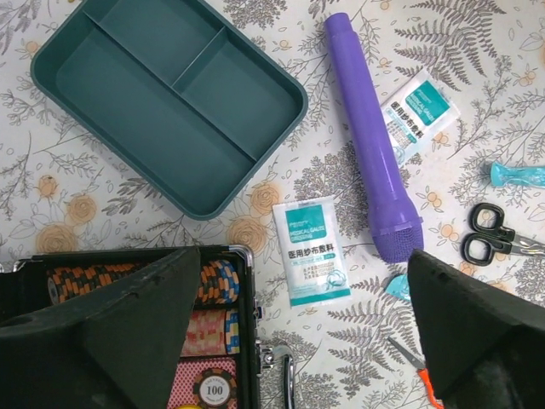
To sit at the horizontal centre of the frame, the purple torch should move left.
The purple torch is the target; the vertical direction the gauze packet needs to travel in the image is up.
